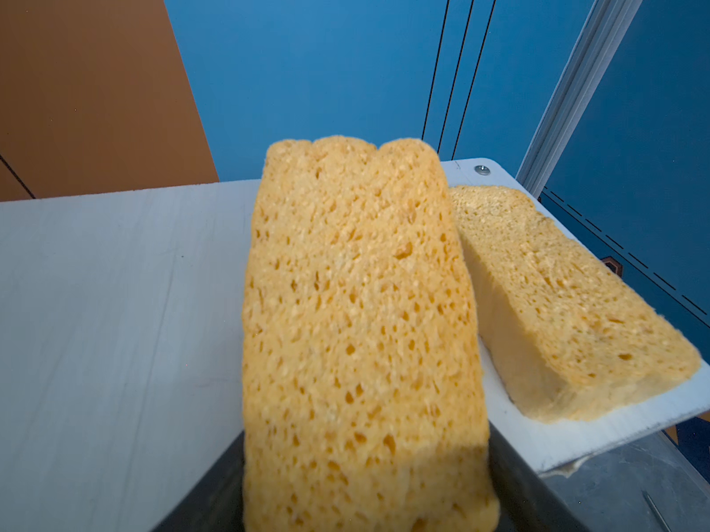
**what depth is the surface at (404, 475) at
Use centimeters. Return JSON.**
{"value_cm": 6.6}

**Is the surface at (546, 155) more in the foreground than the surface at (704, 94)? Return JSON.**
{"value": false}

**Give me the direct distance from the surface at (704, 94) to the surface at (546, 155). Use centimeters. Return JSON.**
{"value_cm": 22.1}

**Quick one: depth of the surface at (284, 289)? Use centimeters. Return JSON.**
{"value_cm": 7.6}

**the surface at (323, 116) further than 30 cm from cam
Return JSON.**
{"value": true}

